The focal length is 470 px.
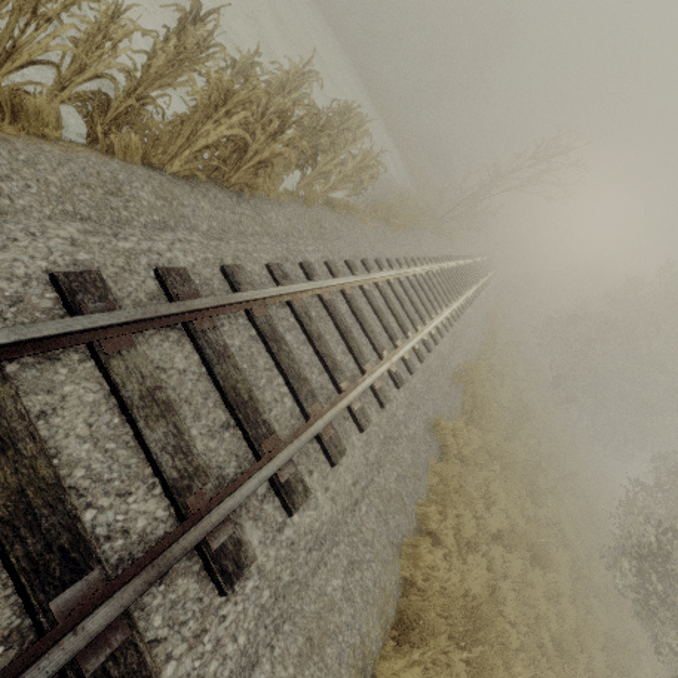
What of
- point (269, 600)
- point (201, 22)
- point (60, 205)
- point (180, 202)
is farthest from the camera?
point (201, 22)

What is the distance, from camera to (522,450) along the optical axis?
14.7 m

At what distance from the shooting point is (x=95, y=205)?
14.6 ft

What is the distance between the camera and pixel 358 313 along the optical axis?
26.4 feet

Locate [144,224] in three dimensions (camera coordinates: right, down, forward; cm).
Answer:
(-192, -117, 489)

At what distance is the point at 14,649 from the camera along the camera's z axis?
245 cm

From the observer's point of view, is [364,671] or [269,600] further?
[364,671]

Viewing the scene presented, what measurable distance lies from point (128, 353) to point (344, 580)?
9.66ft

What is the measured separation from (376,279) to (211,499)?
685 centimetres

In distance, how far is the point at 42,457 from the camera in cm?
286

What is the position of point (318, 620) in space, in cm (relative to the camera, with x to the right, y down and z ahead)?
(-14, 235, 427)

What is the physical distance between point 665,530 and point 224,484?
12.5 m

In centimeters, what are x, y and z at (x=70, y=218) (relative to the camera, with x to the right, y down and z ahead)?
(-221, -103, 413)

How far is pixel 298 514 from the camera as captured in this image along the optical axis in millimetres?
4481

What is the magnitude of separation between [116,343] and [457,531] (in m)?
6.82

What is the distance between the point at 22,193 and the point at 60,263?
0.75m

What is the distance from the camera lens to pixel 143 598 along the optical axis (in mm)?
3018

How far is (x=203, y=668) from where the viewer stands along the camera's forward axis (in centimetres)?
314

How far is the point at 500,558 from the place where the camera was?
878 cm

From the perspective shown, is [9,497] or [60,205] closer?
[9,497]

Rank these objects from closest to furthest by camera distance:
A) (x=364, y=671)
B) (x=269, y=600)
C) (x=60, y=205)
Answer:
(x=269, y=600)
(x=60, y=205)
(x=364, y=671)

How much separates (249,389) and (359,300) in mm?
4318

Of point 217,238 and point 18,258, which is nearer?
point 18,258
